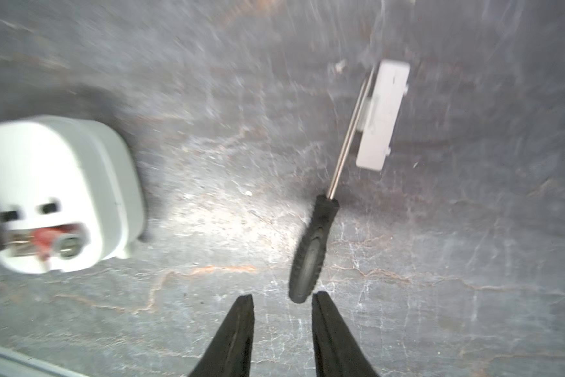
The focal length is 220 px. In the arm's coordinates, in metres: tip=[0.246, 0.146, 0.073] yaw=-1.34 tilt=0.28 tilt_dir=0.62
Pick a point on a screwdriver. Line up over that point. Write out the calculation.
Screwdriver: at (309, 248)
Going straight down, the gripper lands at: (293, 243)
Gap right in the picture ≈ 0.011 m
Gap up in the picture ≈ 0.000 m
Picture right, in the arm's axes = (cos(yaw), sin(yaw)) = (cos(-1.34), sin(-1.34)) = (0.229, -0.973)
Picture up, in the arm's axes = (-sin(yaw), cos(yaw)) = (0.973, 0.229)
Move = gap right · picture right + gap up · picture up = 0.011 · (0.229, -0.973) + 0.000 · (0.973, 0.229) = (0.003, -0.011) m
Target = tip + move = (0.246, 0.146) + (0.003, -0.011) = (0.249, 0.135) m
Distance to move = √(0.003² + (-0.011)²) = 0.011 m
Lined up already (within 0.02 m)? 0.011 < 0.02, so yes
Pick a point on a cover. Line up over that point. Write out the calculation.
Cover: at (382, 114)
Going straight down, the gripper lands at: (293, 243)
Gap right in the picture ≈ 0.053 m
Gap up in the picture ≈ 0.084 m
Picture right, in the arm's axes = (cos(yaw), sin(yaw)) = (cos(-1.34), sin(-1.34)) = (0.229, -0.973)
Picture up, in the arm's axes = (-sin(yaw), cos(yaw)) = (0.973, 0.229)
Move = gap right · picture right + gap up · picture up = 0.053 · (0.229, -0.973) + 0.084 · (0.973, 0.229) = (0.094, -0.032) m
Target = tip + move = (0.246, 0.146) + (0.094, -0.032) = (0.340, 0.114) m
Distance to move = √(0.094² + (-0.032)²) = 0.099 m
Lined up already (within 0.02 m)? 0.099 ≥ 0.02, so no
